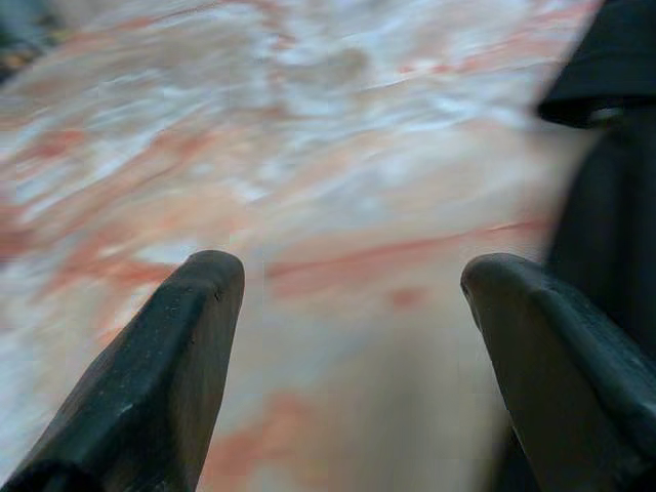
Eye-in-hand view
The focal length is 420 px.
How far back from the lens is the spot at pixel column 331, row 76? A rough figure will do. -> 29 centimetres.
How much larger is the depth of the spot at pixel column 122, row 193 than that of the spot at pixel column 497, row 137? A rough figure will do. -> That's about 5 centimetres.
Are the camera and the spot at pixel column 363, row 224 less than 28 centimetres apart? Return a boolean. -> true
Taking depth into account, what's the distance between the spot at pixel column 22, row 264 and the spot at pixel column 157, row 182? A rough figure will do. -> Looks like 8 centimetres.
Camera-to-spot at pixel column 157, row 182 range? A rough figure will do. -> 25 centimetres from the camera.
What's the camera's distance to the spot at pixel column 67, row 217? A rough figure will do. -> Somewhere near 25 centimetres.
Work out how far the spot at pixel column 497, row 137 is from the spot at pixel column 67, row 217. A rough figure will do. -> Roughly 25 centimetres in a straight line.
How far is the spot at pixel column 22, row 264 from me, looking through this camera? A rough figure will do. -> The spot at pixel column 22, row 264 sits about 22 centimetres away.
